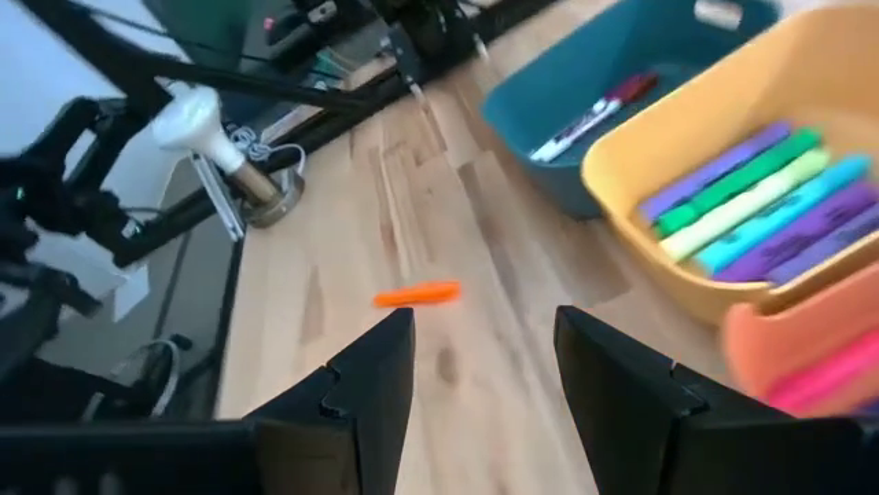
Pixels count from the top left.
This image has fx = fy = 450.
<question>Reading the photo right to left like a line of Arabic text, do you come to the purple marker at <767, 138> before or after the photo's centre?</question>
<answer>before</answer>
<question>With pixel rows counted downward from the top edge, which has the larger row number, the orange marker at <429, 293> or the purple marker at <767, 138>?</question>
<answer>the orange marker</answer>
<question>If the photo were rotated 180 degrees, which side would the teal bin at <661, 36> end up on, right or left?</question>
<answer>left</answer>
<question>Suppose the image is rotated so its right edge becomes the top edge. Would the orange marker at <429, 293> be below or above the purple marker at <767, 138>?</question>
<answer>below</answer>
